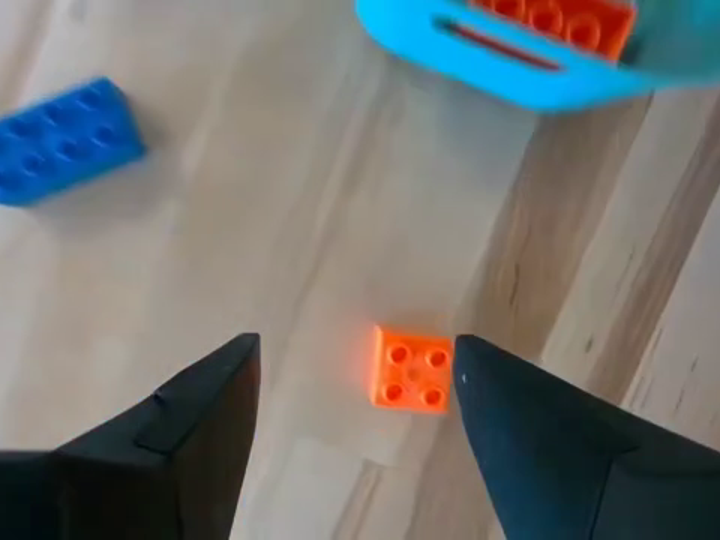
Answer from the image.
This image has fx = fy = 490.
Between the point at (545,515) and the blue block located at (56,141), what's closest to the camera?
point at (545,515)
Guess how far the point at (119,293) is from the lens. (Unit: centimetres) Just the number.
21.2
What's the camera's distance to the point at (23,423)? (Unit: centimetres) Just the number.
21.1
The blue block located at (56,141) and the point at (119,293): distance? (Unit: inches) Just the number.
2.7
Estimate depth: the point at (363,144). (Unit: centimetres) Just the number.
21.9
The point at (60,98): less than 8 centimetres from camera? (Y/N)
N
